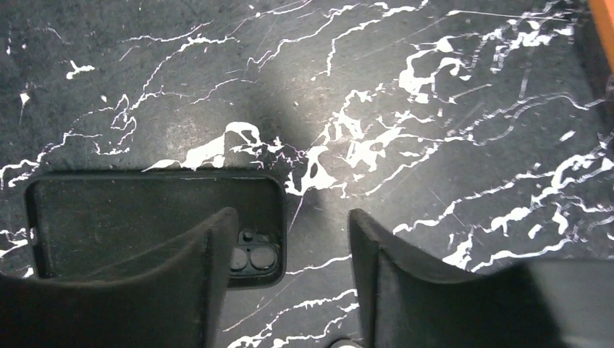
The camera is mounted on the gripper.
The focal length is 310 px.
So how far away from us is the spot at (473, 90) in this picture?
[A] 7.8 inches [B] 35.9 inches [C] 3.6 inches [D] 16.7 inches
A
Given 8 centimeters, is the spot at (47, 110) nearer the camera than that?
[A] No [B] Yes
A
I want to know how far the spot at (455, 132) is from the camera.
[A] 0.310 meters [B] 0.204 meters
B
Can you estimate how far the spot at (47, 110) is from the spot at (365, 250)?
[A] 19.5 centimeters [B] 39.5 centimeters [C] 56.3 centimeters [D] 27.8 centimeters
A
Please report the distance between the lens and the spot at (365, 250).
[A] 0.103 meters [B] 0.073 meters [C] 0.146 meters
A
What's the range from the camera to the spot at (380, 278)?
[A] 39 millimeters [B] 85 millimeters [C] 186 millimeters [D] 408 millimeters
B
